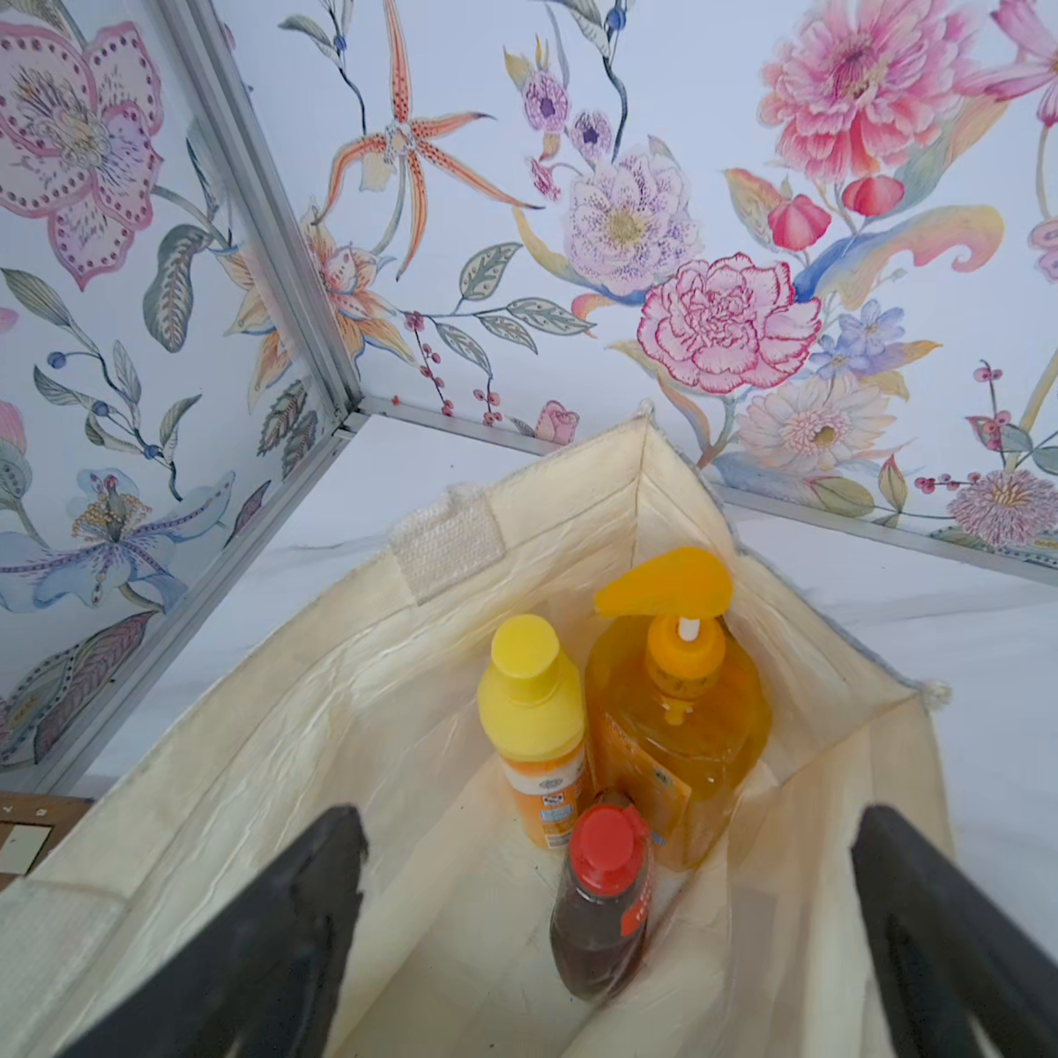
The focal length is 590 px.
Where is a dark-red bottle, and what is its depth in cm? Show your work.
Location: (599, 916)
Opposite edges: (558, 895), (647, 909)
Size in pixels = √((647 - 558)² + (909 - 895)²) = 90 px
Actual size ≈ 3.9 cm
Depth = focal length × actual size / size in pixels = 590 × 3.9 / 90 = 25.6 cm
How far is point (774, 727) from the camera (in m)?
0.295
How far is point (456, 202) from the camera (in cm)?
51.0
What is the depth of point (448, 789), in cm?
36.1
